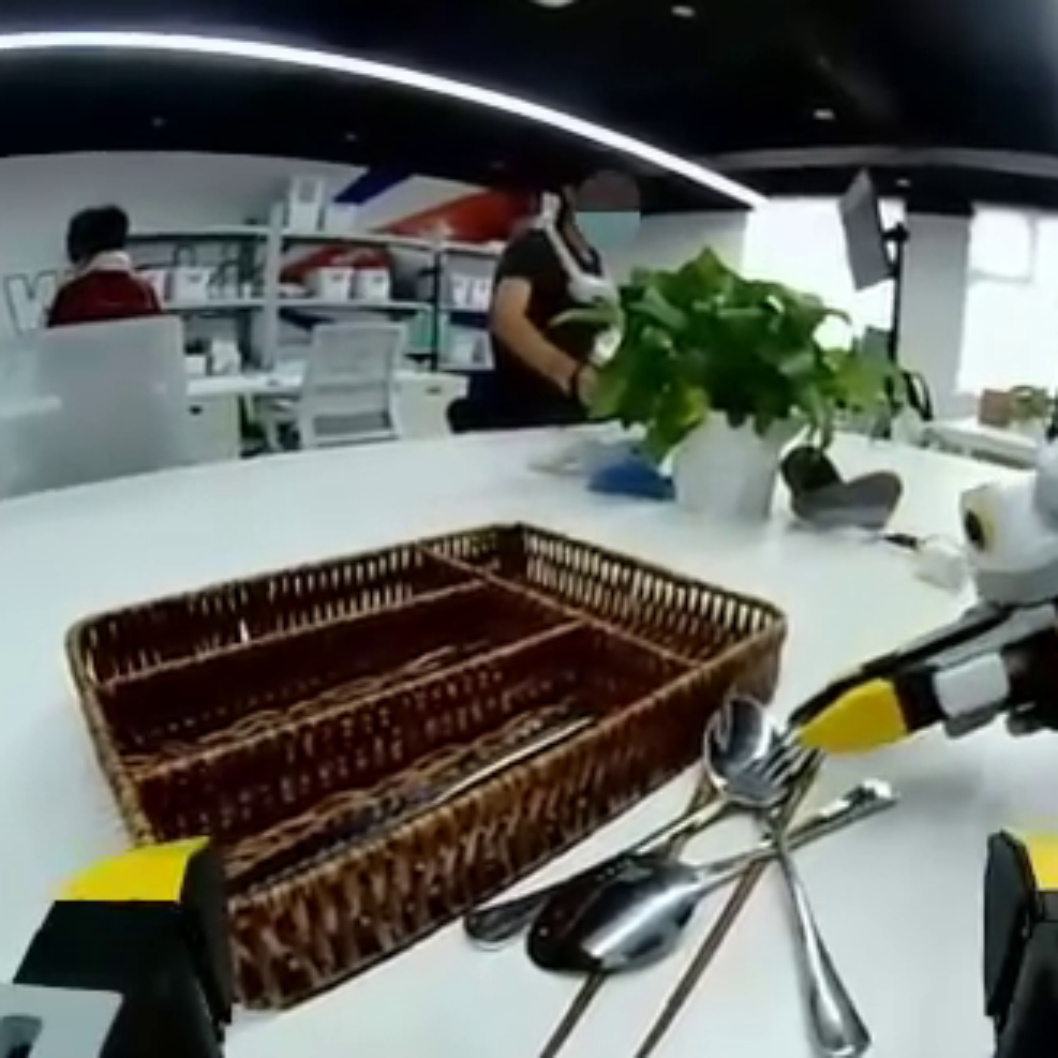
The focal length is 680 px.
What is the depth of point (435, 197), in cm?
409.7
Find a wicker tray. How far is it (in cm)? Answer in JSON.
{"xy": [191, 686], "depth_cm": 29.2}
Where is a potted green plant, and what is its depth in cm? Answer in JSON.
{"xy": [721, 371], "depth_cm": 71.3}
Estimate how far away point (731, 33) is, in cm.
253.5
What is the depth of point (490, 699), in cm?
33.3
